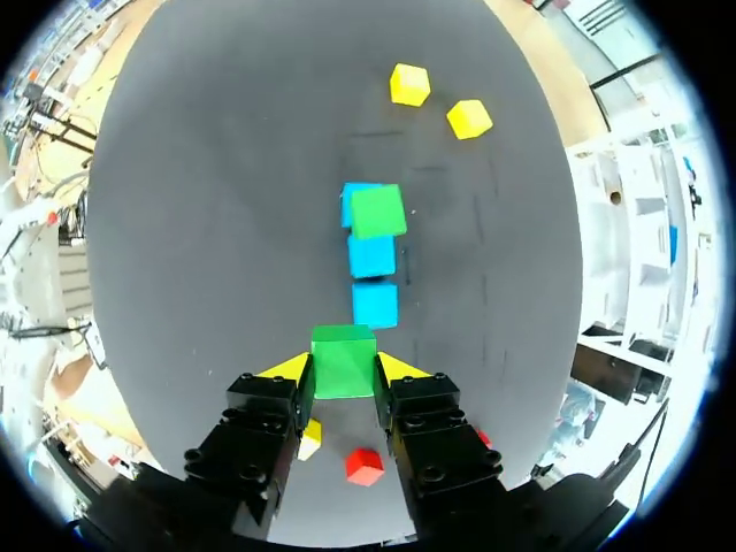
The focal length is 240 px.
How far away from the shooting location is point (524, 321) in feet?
0.734

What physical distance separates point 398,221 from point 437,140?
0.408 ft

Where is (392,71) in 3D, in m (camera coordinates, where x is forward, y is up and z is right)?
(0.193, 0.208, 0.042)

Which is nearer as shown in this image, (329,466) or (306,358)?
(306,358)

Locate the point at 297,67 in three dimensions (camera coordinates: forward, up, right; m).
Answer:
(0.183, 0.208, -0.057)

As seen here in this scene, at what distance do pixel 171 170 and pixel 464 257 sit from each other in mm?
298

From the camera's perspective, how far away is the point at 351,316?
0.203 metres

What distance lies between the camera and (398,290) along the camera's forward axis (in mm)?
206

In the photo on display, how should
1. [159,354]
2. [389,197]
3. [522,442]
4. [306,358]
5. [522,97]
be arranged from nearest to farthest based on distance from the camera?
[306,358], [389,197], [159,354], [522,97], [522,442]

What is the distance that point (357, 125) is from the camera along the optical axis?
0.194 m

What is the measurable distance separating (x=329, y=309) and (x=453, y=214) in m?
0.141

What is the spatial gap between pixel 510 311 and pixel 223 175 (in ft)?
1.034

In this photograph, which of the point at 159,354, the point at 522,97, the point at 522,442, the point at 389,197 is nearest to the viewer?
the point at 389,197

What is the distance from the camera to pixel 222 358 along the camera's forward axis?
194mm

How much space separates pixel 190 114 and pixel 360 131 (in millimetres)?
183

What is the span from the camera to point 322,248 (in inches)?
7.78

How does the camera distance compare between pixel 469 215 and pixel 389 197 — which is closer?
pixel 389 197

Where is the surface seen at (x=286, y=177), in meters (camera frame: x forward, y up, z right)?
(0.191, 0.077, -0.056)

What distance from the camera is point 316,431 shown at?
194mm

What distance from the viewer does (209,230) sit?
18.7 cm

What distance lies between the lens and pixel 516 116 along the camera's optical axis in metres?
0.209

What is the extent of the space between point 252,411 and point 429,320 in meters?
0.178
